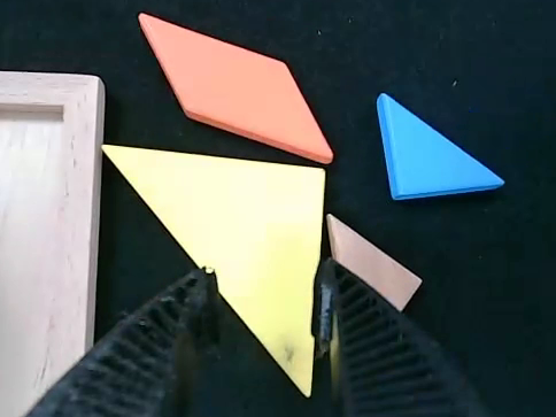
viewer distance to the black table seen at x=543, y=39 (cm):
19
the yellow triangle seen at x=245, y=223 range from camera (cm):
16
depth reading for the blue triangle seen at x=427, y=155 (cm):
17
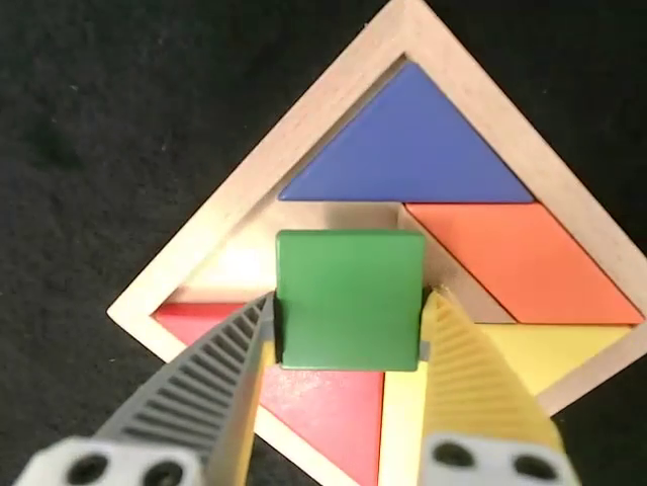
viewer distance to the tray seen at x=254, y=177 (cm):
12
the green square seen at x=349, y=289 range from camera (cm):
11
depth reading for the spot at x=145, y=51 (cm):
11
